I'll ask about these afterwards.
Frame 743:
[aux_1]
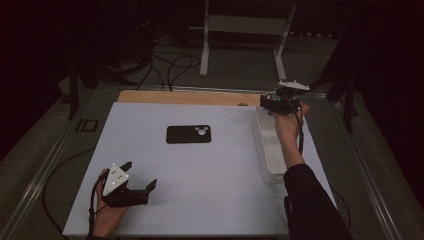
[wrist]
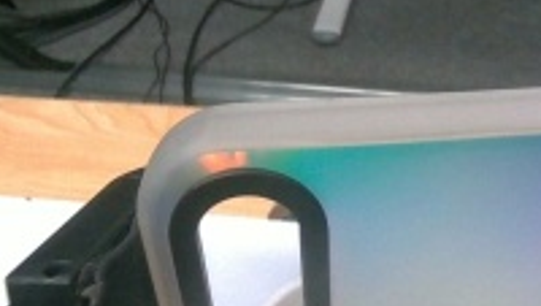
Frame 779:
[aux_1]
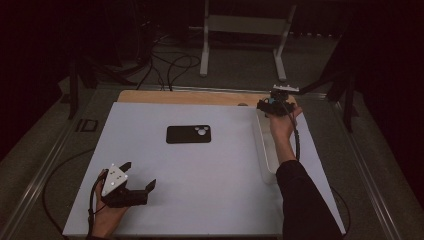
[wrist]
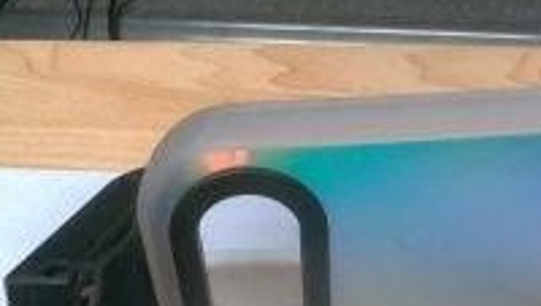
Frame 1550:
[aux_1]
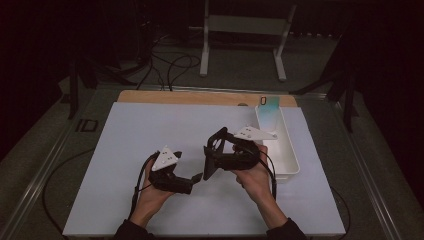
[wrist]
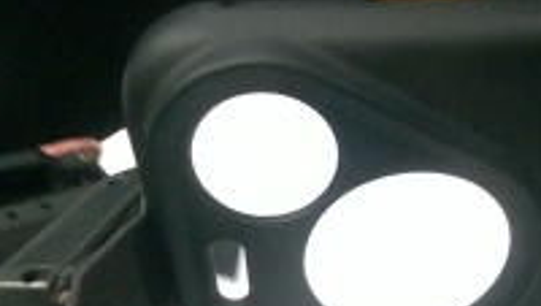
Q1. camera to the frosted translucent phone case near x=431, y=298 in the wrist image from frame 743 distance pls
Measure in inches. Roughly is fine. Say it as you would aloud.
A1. Three inches

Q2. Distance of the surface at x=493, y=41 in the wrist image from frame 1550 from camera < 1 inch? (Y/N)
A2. N

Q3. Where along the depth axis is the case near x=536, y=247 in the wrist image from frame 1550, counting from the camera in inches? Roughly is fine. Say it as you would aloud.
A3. Three inches

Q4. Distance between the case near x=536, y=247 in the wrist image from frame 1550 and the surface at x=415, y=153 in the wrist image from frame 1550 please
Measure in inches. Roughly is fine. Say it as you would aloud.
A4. One inch

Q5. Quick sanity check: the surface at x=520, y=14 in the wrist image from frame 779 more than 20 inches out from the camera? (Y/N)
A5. Y

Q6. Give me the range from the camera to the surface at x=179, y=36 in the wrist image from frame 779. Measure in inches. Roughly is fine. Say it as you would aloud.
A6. Forty-nine inches

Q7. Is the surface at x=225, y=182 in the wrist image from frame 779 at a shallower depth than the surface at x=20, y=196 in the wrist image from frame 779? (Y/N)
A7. Y

